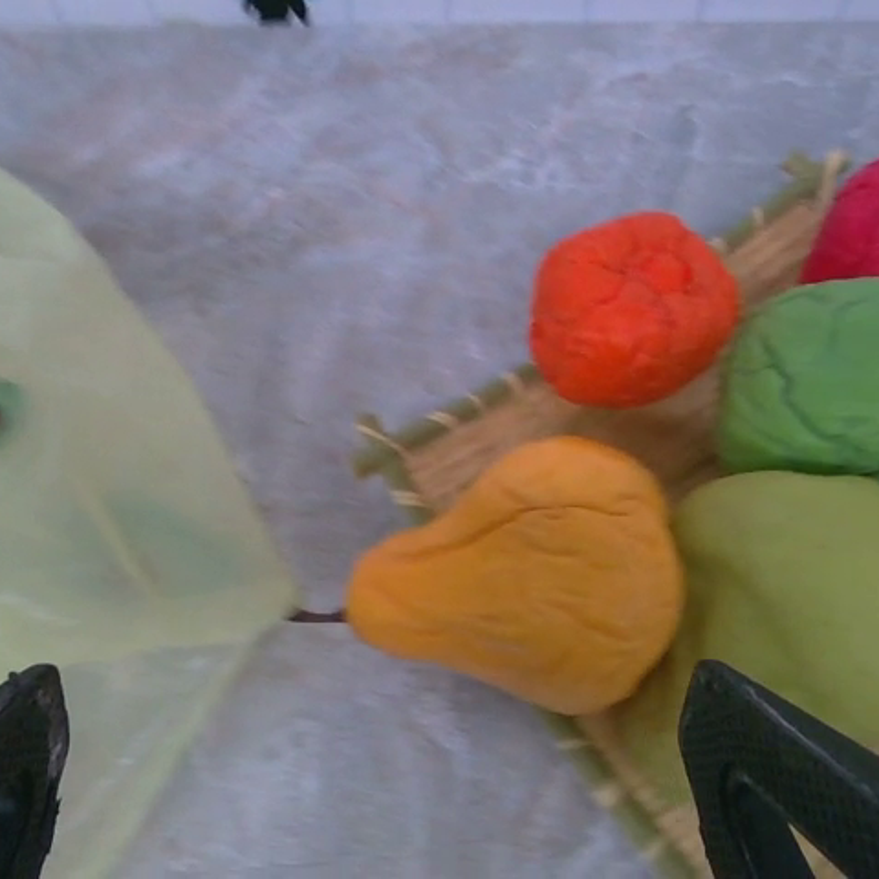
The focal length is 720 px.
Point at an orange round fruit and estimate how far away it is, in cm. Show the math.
Position in the image: (632, 304)
Edge pixels: (531, 359), (723, 264)
Size in the image = sqrt((723 - 531)^2 + (359 - 264)^2) = 214 px
Real size: about 6.4 cm
Distance from the camera = focal length * real size / size in the image = 720 * 6.4 / 214 = 21.5 cm
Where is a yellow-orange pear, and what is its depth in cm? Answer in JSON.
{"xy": [528, 570], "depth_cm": 16.6}
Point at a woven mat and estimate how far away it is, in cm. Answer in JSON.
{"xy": [491, 438], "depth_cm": 24.6}
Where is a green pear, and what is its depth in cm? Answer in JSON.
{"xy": [803, 625], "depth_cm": 15.2}
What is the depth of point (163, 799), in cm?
21.6
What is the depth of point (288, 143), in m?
0.36
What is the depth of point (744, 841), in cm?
8.0
